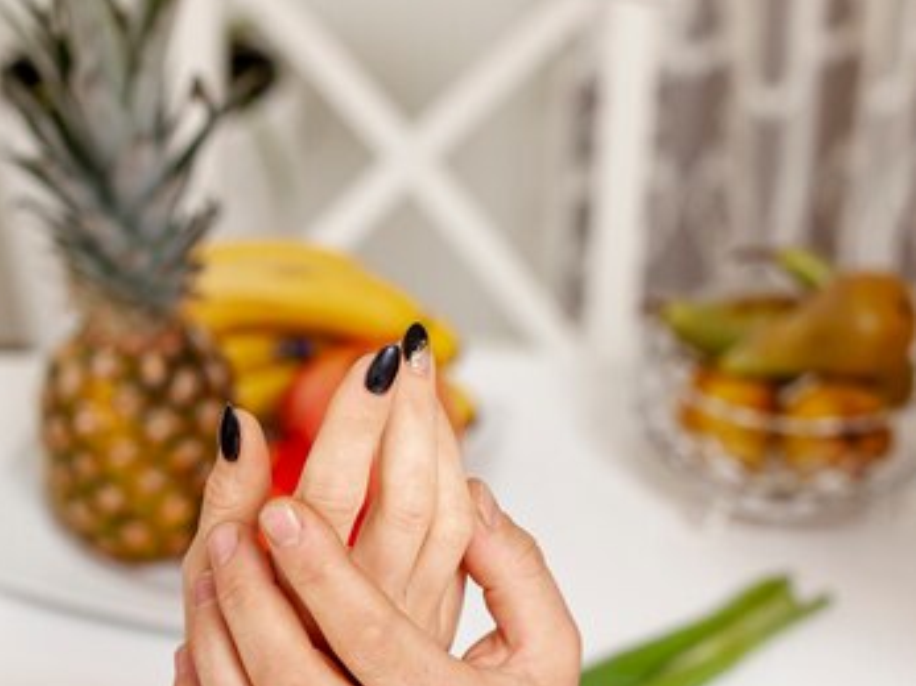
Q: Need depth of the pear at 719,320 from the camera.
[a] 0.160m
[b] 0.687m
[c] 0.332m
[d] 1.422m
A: [d] 1.422m
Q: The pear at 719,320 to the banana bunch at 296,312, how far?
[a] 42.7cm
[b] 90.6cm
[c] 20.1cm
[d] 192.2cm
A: [c] 20.1cm
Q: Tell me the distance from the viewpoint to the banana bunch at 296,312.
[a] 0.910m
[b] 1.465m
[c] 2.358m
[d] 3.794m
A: [b] 1.465m
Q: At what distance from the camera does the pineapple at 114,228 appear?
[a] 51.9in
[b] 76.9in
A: [a] 51.9in
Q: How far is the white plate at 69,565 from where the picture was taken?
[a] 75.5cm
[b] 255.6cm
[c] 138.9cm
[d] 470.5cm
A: [c] 138.9cm
